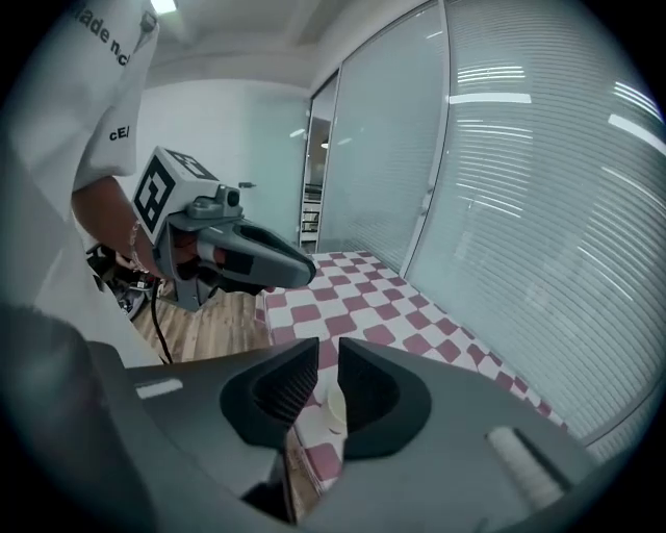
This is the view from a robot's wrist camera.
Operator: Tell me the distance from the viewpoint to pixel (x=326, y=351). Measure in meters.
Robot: Pixel (x=326, y=351) sits about 0.359 meters away.
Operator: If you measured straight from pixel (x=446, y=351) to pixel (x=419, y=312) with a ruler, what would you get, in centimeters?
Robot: I'd say 16.9 centimeters.
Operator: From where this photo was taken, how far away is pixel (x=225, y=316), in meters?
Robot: It's roughly 1.320 meters from the lens.
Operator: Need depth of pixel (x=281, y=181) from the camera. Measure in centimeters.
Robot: The depth is 229.3 centimeters.
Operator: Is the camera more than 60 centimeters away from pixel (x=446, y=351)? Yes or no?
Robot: no
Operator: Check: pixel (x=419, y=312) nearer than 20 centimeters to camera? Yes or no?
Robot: no
